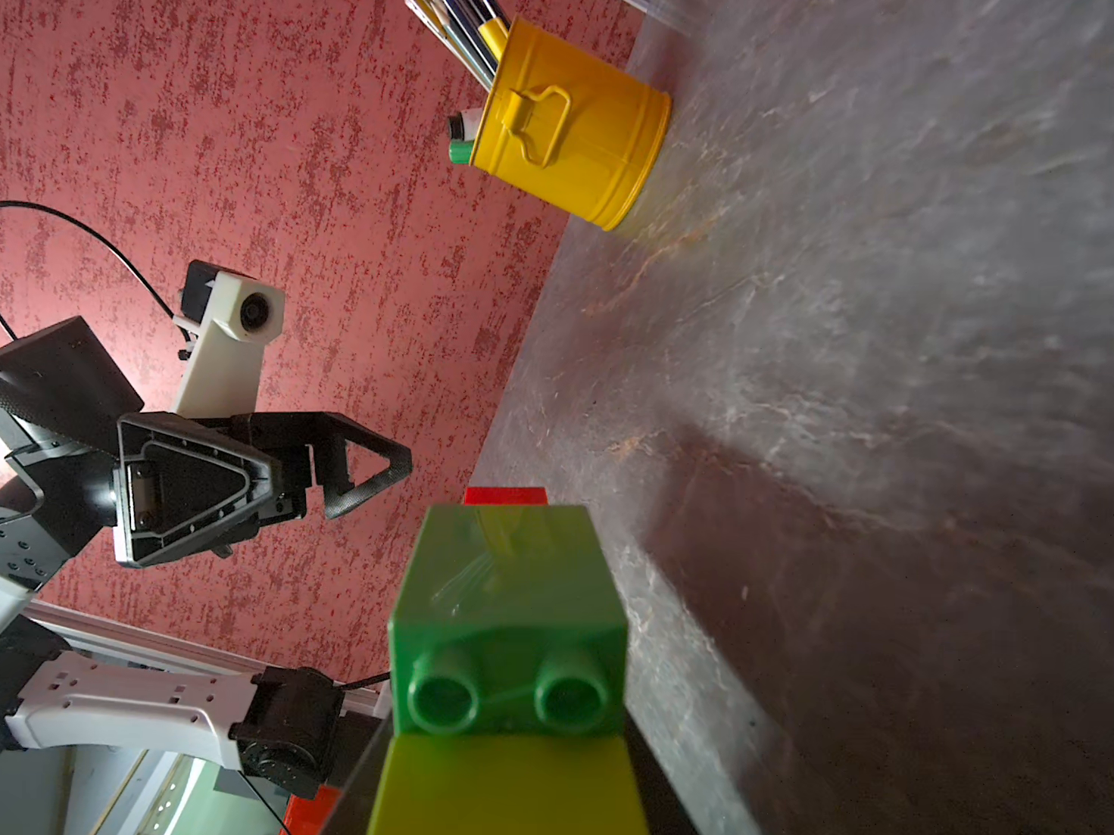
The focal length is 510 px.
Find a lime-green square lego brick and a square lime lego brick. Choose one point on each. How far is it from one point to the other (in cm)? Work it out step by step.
Lime-green square lego brick: pixel (504, 818), depth ≈ 5.8 cm
Square lime lego brick: pixel (510, 622), depth ≈ 6.8 cm
Offset across the image ≈ 1.8 cm
Depth offset = 6.8 − 5.8 = 1.0 cm
Total distance = √(offset across the image² + depth offset²) = √(1.8² + 1.0²) = 2.1 cm
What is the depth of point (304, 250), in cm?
64.4
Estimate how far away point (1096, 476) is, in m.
0.079
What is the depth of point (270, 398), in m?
0.696
